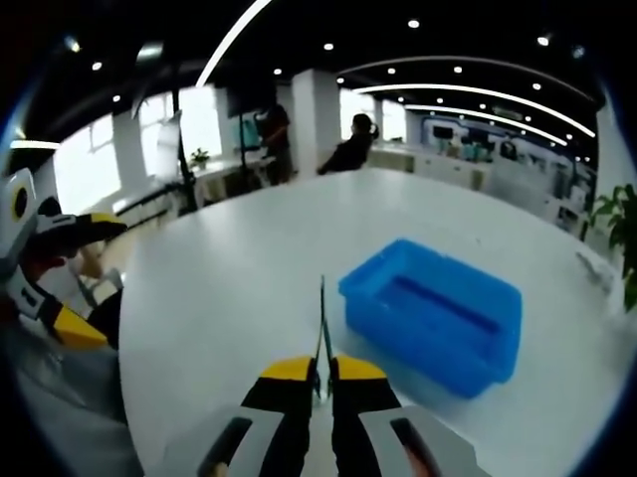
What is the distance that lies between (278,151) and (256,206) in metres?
2.101

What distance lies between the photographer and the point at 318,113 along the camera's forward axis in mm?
3462

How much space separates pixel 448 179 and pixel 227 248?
8.527 feet

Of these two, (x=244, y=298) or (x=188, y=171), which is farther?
(x=188, y=171)

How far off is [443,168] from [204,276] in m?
2.693

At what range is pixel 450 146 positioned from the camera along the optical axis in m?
3.846

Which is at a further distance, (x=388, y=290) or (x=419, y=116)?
(x=419, y=116)

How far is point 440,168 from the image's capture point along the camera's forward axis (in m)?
2.143

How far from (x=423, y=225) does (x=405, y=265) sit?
21.3cm

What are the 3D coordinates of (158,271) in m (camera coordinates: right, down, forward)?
(-0.306, 0.034, 0.310)

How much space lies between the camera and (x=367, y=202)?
21.64 inches

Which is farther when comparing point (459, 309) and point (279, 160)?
point (279, 160)

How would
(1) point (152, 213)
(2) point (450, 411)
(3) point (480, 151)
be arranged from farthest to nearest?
(3) point (480, 151), (1) point (152, 213), (2) point (450, 411)

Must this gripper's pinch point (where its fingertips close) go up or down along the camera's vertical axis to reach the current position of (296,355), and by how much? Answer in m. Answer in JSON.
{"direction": "down", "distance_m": 0.035}

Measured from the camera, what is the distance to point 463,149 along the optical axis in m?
3.644

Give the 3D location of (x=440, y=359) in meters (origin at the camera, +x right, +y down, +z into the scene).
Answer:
(0.095, 0.084, 0.134)

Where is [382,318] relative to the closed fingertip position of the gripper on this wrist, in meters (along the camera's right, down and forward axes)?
(0.047, -0.007, 0.041)

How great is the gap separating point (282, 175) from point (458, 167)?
2192 millimetres

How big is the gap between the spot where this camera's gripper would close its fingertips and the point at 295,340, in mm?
84

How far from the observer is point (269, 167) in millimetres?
2388

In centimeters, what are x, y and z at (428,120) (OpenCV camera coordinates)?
(283.2, -353.5, 425.5)

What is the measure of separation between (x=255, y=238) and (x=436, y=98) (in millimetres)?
6188

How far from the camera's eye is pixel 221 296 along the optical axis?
0.256m

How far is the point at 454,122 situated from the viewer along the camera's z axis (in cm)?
365.4

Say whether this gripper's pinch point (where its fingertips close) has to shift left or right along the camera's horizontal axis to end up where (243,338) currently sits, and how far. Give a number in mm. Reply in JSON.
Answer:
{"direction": "left", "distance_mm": 87}

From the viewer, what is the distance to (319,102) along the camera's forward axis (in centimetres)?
336.3

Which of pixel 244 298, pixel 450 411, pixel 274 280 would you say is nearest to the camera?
pixel 450 411
